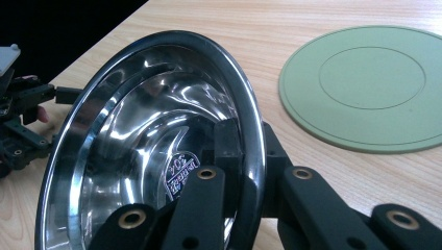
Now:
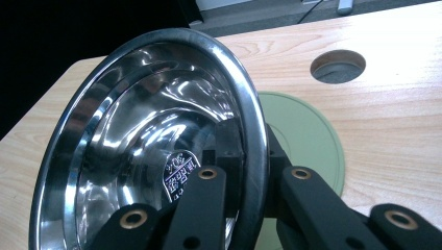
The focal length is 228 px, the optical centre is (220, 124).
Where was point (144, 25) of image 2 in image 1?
out of view
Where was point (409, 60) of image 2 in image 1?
out of view
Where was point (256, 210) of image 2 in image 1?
on the gripper
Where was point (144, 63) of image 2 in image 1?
moved
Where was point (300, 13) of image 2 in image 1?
out of view
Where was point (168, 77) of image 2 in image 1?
moved
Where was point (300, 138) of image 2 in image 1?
[438, 66]
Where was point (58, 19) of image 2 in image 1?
out of view
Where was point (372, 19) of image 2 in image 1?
out of view
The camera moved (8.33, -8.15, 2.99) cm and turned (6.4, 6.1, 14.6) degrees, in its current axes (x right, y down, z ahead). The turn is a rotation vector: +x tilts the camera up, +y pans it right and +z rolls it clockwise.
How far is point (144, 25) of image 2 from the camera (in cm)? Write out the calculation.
Match in image 1: out of view, so can't triangulate
Depth: about 134.4 cm
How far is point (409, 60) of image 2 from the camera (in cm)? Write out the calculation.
Match in image 1: out of view, so can't triangulate
Depth: about 19.9 cm
